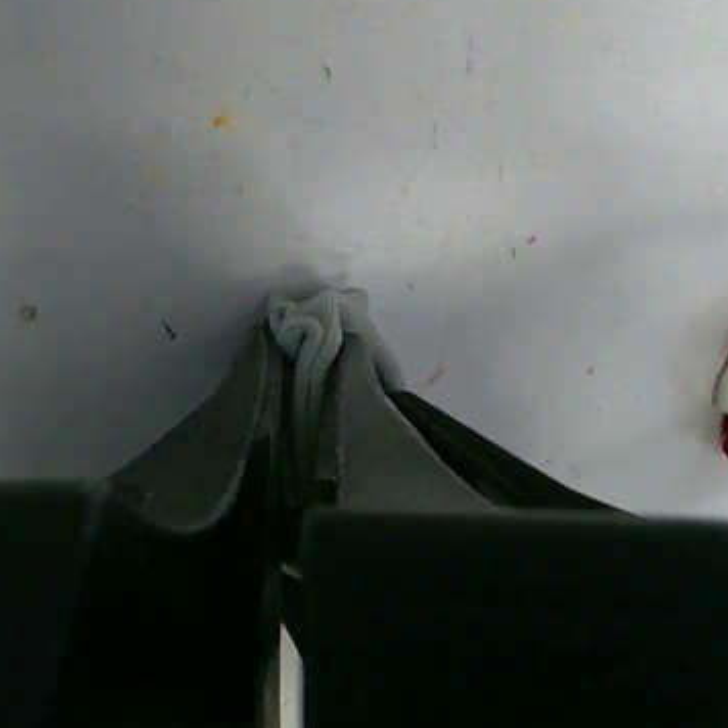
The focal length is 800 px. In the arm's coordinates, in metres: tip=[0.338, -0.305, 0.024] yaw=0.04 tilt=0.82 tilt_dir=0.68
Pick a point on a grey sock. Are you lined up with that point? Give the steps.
Grey sock: pixel (311, 322)
Where the gripper would land if lowered straight down: (277, 321)
Error right in the image ≈ -0.002 m
Error up in the image ≈ 0.006 m
Image right, in the arm's axes = (cos(yaw), sin(yaw)) = (cos(0.04), sin(0.04)) = (0.999, 0.040)
Image up, in the arm's axes = (-sin(yaw), cos(yaw)) = (-0.040, 0.999)
Move = error right × image right + error up × image up = -0.002 × (0.999, 0.040) + 0.006 × (-0.040, 0.999) = (-0.002, 0.006) m
New position = tip + move = (0.338, -0.305) + (-0.002, 0.006) = (0.336, -0.299) m
Length of the move = √((-0.002)² + 0.006²) = 0.006 m
Lined up (within 0.02 m)? 0.006 < 0.02, so yes
